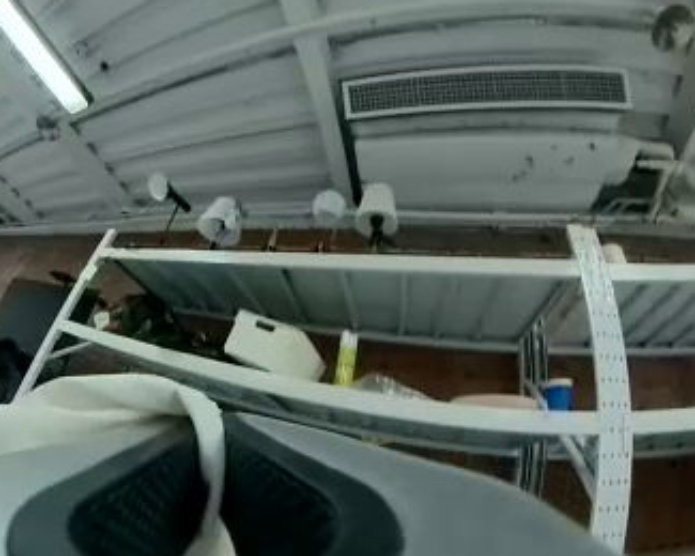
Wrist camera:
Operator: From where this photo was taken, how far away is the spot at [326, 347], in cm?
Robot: 158.6 centimetres
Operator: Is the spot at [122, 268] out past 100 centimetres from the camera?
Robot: Yes
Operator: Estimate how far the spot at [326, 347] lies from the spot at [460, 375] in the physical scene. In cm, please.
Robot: 61.2 centimetres
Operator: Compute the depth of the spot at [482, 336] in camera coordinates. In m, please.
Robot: 1.445 metres
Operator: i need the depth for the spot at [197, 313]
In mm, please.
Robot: 1709 millimetres
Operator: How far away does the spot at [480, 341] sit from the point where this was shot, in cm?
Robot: 145.7 centimetres
